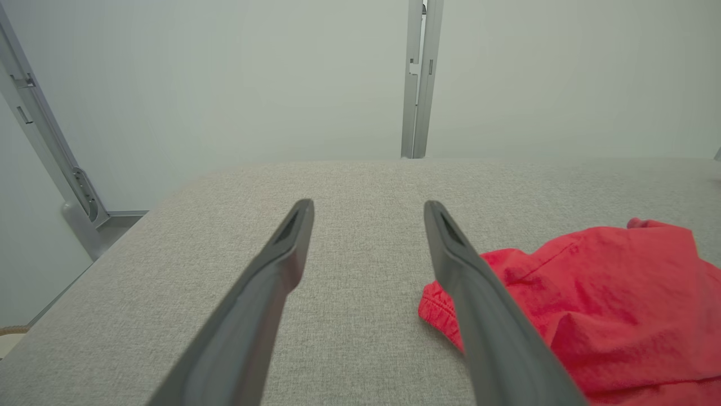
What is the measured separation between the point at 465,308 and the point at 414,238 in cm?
22.5

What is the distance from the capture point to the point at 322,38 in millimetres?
660

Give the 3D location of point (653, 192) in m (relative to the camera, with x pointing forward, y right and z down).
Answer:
(0.366, 0.406, 0.003)

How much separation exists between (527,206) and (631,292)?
0.567 feet

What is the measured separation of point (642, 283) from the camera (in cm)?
17.5

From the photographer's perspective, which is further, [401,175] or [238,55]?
[238,55]

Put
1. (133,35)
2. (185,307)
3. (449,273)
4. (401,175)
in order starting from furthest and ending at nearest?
1. (133,35)
2. (401,175)
3. (185,307)
4. (449,273)

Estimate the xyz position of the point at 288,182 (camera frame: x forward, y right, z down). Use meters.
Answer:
(0.412, -0.110, -0.011)

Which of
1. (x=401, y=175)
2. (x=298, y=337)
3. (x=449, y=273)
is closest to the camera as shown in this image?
(x=449, y=273)

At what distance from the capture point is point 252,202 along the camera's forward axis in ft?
1.202

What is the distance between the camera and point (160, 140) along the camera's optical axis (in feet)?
2.614

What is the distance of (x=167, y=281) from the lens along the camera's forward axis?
0.843ft

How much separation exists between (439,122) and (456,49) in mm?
182

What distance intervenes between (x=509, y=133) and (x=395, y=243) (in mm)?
663

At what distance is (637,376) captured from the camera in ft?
0.468

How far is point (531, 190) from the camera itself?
1.214 ft

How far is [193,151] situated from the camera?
2.670 ft

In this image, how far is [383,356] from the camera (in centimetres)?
19.3

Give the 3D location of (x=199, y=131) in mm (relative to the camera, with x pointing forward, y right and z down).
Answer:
(783, -469, -169)

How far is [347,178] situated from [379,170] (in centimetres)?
6.0

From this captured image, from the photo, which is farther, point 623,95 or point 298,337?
point 623,95

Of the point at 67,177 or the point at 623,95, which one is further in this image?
the point at 67,177

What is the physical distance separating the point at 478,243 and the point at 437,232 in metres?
0.221
